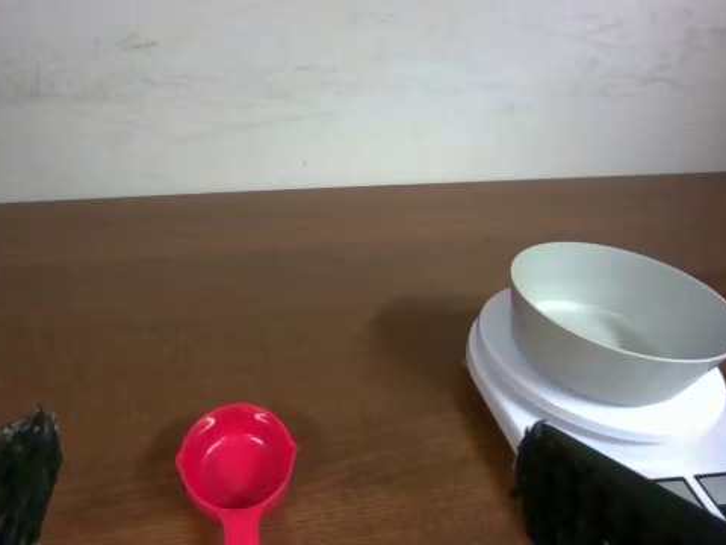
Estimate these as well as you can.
### Moving sideways, through which edge could the bowl @ x=623, y=327 leave the frame only after the longer trip: left or right?
left

### To centre the scale @ x=694, y=441 in the frame, would a left or right pan of the camera help?
right

